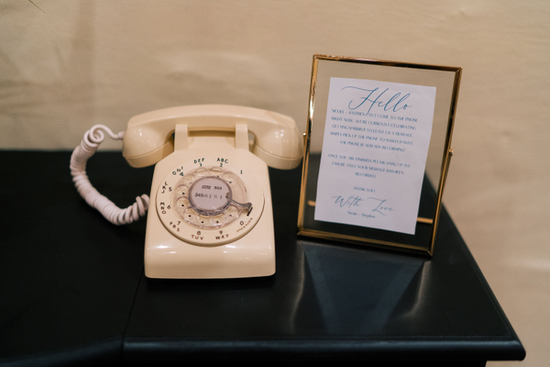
How wide must the gripper open to fit around the vintage rotary telephone near (201, 187)? 0.209 metres
In this image, is the brass picture frame near (432, 162) narrower than 0.3 metres? Yes
Would the gold metal frame near (439, 187) make it through a 0.096 metres-wide passage? No
Which is closer to where the photo was taken from, the vintage rotary telephone near (201, 187) or the coiled telephone cord near (91, 190)? The vintage rotary telephone
Can u tell how long the telephone receiver earpiece near (213, 117) is 0.224 metres
